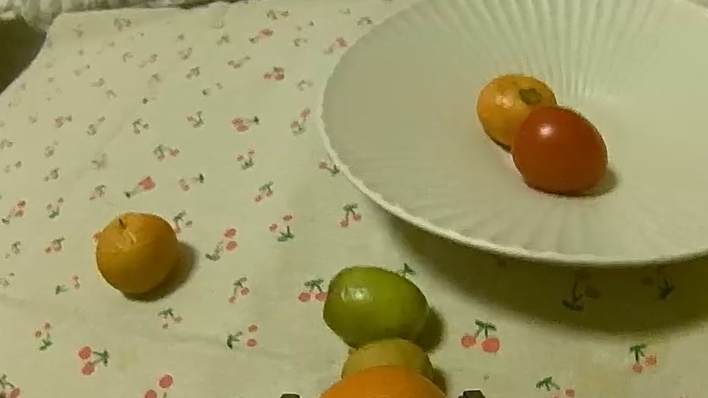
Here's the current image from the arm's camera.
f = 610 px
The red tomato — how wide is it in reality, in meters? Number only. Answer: 0.038
